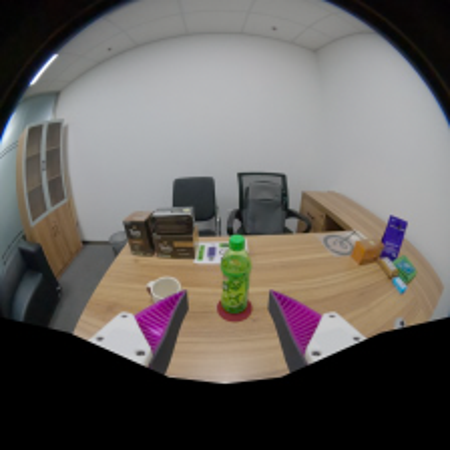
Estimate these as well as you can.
Tell me the width of the green bottle in the real world. Give it in cm. Digits only.
Answer: 5.2
Please report the distance between the lens and the green bottle. Give it in cm. Digits only.
Answer: 33.5
The dark red coaster at (236, 318) and the wooden table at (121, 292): distance, in cm? Digits only.
Answer: 34.6
What's the z-distance of the wooden table from the camera, in cm? Digits only.
Answer: 43.3
